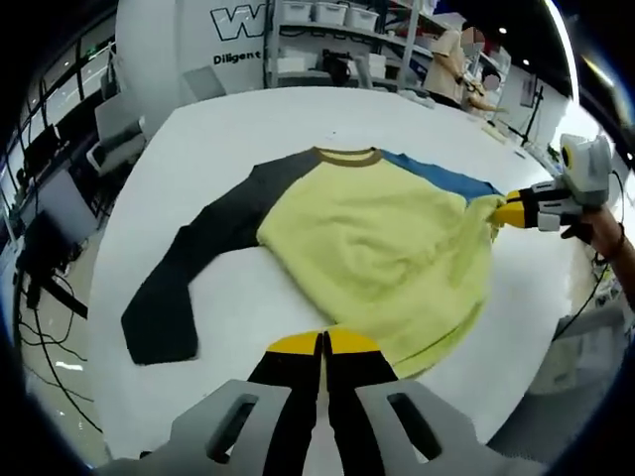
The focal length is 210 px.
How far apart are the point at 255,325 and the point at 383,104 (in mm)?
877

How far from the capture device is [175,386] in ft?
0.39

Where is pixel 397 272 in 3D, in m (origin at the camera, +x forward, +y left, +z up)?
(0.215, -0.081, -0.037)

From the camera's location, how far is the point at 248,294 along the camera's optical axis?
19.0 cm

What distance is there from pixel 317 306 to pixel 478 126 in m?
1.47

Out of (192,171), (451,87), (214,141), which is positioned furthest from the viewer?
(451,87)

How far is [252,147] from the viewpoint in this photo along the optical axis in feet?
1.21

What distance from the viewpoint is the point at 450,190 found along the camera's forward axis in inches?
13.10

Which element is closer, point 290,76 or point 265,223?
point 265,223

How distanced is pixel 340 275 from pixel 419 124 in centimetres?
65.4

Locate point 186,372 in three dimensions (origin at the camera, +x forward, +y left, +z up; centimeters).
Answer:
(13.1, 12.3, -12.2)

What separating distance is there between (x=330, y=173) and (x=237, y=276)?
0.683ft

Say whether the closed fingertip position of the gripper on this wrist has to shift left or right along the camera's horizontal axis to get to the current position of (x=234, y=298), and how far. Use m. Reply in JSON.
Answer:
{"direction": "left", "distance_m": 0.082}

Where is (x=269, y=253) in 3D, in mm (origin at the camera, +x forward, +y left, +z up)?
(222, 57, -17)

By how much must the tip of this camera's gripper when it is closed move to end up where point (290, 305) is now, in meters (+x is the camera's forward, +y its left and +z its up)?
(0.063, 0.027, -0.013)

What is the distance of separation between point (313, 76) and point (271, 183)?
2.08 m

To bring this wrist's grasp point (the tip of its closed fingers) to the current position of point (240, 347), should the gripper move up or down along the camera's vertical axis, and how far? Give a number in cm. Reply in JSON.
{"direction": "down", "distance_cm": 4.6}

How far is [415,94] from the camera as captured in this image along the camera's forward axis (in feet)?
2.88

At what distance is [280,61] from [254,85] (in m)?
0.66

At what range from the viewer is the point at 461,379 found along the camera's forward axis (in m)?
0.14

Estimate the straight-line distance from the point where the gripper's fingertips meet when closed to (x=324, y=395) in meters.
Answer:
0.08

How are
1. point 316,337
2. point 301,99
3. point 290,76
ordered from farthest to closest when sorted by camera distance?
point 290,76 → point 301,99 → point 316,337

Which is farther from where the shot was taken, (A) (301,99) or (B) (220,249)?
(A) (301,99)

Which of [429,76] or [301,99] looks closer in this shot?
[301,99]

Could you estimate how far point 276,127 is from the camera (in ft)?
1.44

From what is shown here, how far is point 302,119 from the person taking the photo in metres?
0.48

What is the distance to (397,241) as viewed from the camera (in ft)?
0.80
